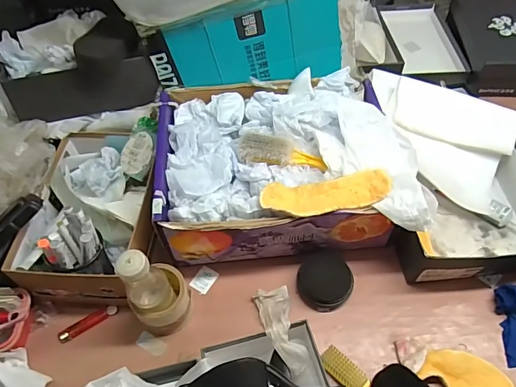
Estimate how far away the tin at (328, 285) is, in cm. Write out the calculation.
Edge pixels: (324, 250), (324, 312)
Actual size ≈ 10.4 cm
Size in the image = 312 - 250 = 62 px
Focal length ≈ 420 px
Depth = focal length × actual size / size in the image = 420 × 10.4 / 62 = 70.5 cm
